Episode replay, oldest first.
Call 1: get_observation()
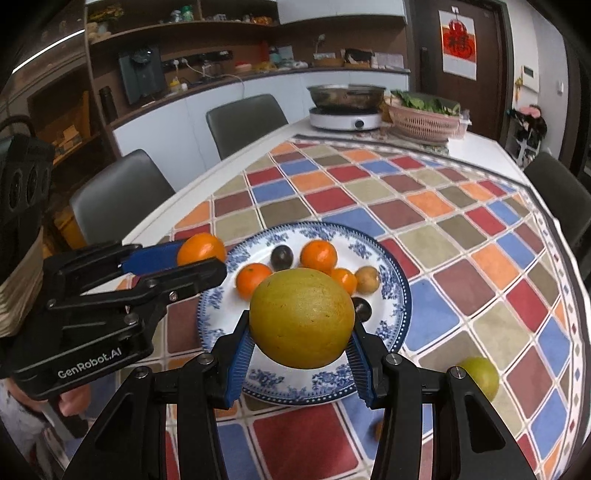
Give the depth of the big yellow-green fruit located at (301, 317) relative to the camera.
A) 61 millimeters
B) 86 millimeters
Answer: B)
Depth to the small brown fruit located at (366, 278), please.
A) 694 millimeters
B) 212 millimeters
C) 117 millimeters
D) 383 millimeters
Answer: B)
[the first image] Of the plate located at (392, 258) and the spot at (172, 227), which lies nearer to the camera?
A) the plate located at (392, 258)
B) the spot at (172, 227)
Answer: A)
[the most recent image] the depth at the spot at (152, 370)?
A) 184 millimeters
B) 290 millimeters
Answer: A)
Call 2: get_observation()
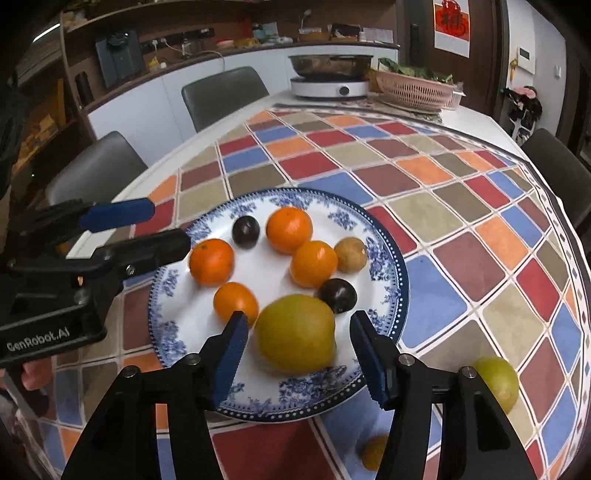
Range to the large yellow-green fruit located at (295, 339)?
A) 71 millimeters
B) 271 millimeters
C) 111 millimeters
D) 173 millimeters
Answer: C)
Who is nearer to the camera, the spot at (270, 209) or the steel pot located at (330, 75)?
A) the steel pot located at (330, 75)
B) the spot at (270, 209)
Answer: B)
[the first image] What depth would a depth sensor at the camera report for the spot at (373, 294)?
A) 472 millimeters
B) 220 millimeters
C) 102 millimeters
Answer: B)
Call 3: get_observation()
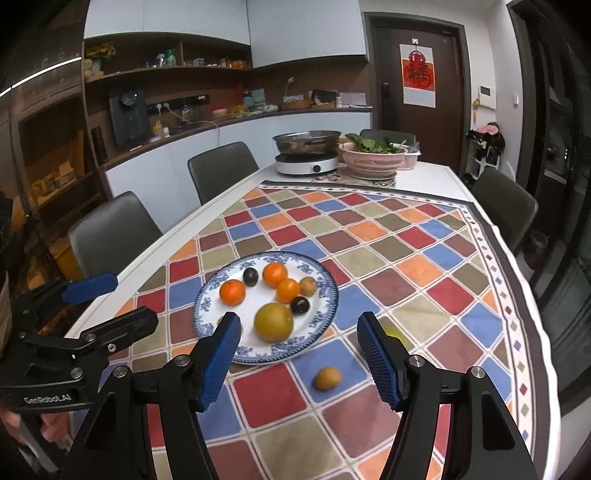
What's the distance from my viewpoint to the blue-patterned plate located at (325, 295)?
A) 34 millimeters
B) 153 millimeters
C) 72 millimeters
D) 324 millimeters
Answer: D)
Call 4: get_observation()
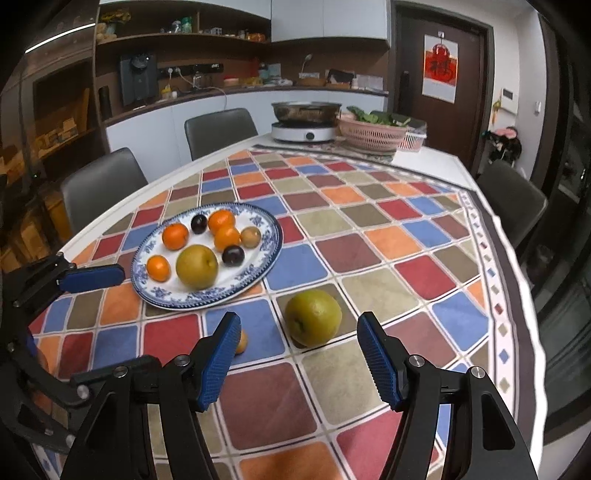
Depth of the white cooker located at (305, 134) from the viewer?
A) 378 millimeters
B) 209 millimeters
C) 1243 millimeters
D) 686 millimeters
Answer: D)
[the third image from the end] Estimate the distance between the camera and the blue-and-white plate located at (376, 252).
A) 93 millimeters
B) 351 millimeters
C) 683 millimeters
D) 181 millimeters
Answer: D)
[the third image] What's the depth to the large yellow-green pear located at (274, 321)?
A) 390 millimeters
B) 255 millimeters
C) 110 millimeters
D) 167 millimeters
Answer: B)
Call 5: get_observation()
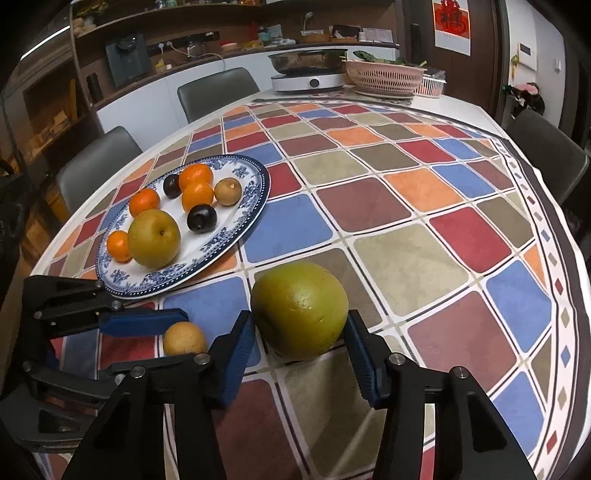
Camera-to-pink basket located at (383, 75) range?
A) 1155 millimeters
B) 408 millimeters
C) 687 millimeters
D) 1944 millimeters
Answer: B)
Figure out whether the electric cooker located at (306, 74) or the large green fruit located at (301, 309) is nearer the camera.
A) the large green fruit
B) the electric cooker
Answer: A)
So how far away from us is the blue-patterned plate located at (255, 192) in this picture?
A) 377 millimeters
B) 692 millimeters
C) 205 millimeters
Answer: C)
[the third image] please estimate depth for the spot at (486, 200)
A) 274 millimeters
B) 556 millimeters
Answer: B)
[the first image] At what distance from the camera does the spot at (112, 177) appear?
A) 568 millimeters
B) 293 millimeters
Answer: A)
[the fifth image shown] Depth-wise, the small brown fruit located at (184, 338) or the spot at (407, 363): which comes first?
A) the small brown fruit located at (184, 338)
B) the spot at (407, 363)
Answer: B)
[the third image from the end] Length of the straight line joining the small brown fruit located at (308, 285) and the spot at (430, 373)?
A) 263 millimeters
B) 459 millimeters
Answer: A)
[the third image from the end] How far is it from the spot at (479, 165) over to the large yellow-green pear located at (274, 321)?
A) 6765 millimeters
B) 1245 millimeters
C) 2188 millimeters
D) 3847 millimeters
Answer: C)
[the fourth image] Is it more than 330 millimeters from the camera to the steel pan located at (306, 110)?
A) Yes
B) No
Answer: A)
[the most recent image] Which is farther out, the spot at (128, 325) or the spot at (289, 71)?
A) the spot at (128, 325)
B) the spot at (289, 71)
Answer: B)
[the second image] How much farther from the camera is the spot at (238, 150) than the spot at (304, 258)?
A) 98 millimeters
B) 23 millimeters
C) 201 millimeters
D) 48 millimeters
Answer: C)
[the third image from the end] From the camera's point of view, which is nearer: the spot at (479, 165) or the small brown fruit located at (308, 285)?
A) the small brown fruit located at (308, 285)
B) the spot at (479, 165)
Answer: A)
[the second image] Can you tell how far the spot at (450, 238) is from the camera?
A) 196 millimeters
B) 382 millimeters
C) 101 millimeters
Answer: A)
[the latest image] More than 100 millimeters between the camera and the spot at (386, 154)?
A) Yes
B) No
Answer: A)
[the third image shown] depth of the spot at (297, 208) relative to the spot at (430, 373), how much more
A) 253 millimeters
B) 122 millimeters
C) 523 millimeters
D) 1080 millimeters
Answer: C)
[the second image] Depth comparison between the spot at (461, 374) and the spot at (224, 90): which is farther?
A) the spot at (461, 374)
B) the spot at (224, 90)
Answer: B)
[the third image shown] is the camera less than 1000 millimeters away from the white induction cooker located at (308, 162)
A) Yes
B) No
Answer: A)
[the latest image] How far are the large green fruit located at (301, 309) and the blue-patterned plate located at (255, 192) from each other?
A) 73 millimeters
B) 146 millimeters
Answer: B)
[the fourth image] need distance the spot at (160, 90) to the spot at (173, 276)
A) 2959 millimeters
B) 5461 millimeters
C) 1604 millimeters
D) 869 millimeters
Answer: C)
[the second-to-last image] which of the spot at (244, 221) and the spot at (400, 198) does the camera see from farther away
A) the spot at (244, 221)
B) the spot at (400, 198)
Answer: B)
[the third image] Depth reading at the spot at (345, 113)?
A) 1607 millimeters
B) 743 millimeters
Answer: A)
